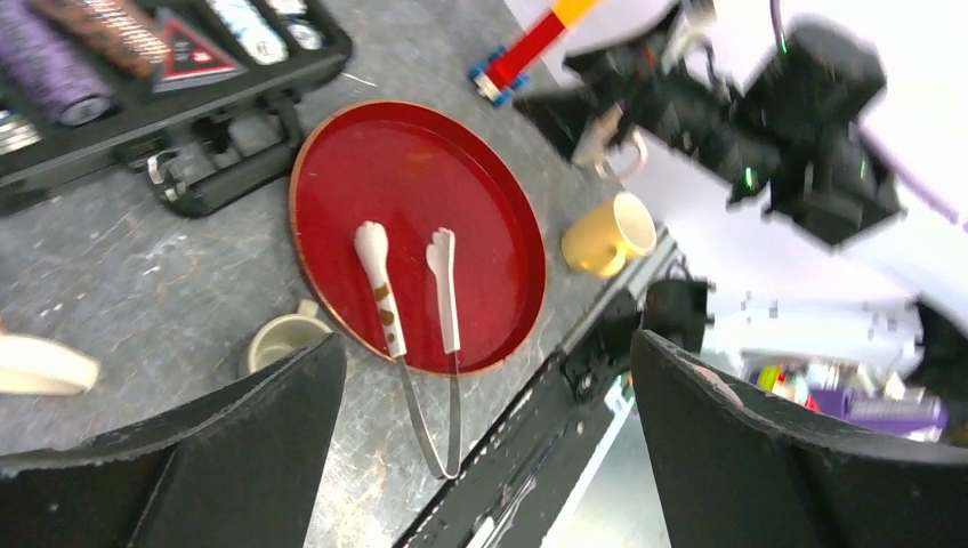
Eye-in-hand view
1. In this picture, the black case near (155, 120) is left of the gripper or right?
left
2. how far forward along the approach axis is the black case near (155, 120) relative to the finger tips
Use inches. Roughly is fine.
9
